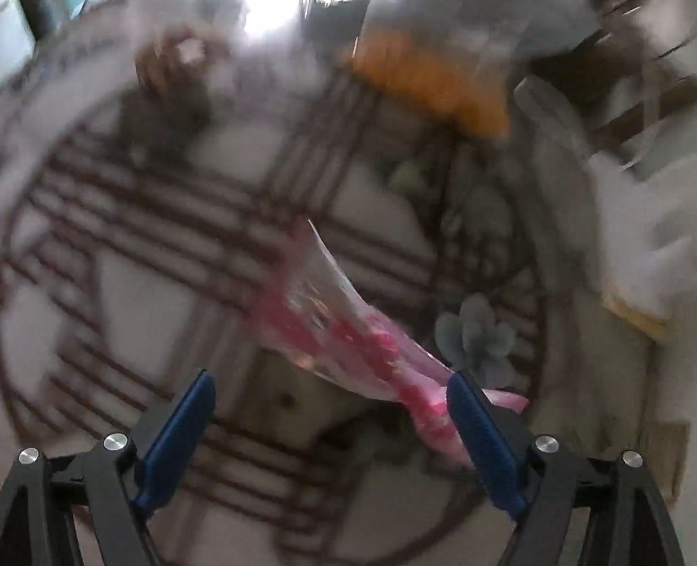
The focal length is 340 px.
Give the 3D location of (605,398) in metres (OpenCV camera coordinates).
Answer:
(0.238, 0.105, 0.233)

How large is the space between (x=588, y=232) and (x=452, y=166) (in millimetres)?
175

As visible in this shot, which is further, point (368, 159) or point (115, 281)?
point (368, 159)

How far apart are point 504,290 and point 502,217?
66 millimetres

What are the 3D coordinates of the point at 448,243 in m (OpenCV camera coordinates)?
(0.072, -0.028, 0.236)

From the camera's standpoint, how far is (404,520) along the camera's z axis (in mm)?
166

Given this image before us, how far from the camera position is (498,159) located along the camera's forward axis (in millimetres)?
285

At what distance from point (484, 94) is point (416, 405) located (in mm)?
261

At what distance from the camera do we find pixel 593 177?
0.319 metres

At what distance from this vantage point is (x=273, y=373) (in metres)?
0.179

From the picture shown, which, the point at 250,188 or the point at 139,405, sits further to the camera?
the point at 250,188

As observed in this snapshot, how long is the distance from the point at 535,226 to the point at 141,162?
32.5 centimetres

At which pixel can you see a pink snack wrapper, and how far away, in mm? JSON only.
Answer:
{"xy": [346, 332], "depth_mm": 150}

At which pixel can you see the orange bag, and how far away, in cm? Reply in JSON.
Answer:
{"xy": [434, 75], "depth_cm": 25.3}

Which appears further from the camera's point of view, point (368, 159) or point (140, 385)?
point (368, 159)

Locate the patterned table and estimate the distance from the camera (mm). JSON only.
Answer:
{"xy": [154, 311], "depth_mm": 172}

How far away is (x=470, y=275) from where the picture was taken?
0.760ft

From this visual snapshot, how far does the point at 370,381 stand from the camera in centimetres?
15.6

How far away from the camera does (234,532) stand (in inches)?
5.62

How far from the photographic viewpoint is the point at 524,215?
0.269 meters
